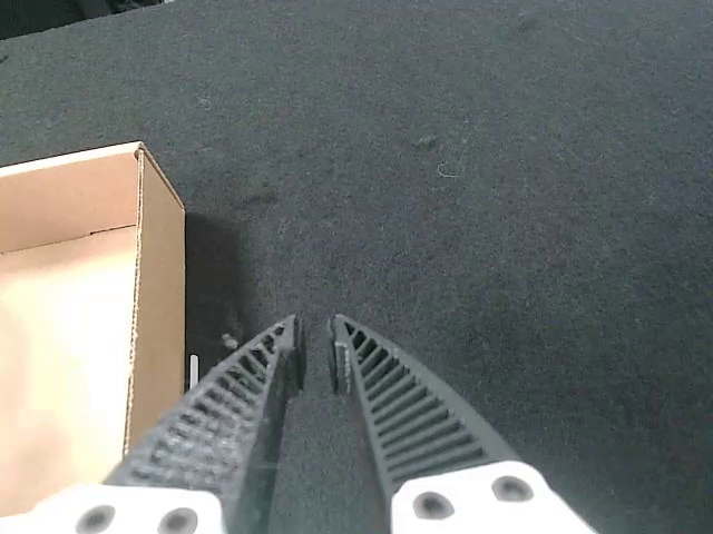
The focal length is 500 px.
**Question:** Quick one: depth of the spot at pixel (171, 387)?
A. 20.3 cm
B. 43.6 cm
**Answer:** A.

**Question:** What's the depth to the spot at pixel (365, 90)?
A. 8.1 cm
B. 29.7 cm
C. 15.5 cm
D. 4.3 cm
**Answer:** B.

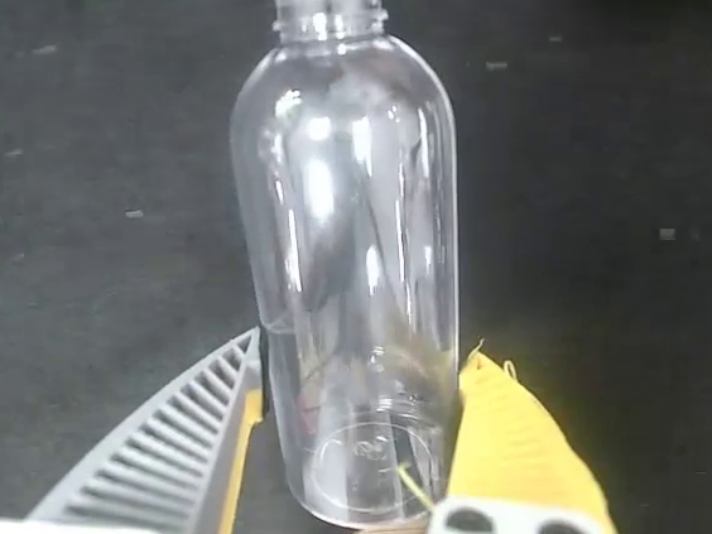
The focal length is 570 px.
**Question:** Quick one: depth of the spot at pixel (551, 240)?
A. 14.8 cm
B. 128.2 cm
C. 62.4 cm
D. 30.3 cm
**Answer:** A.

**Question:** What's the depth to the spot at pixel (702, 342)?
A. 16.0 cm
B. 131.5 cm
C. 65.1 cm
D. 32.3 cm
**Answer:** A.

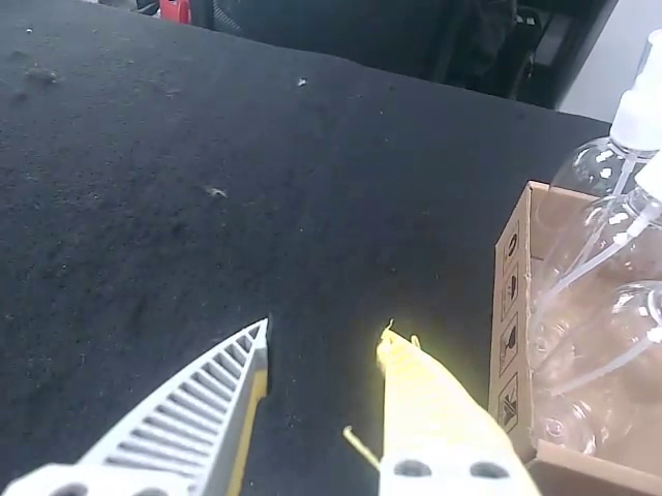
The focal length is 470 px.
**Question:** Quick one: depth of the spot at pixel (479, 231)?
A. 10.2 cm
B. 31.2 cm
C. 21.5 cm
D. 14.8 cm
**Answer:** B.

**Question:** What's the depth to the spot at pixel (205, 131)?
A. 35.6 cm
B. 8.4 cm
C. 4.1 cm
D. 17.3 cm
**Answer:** A.

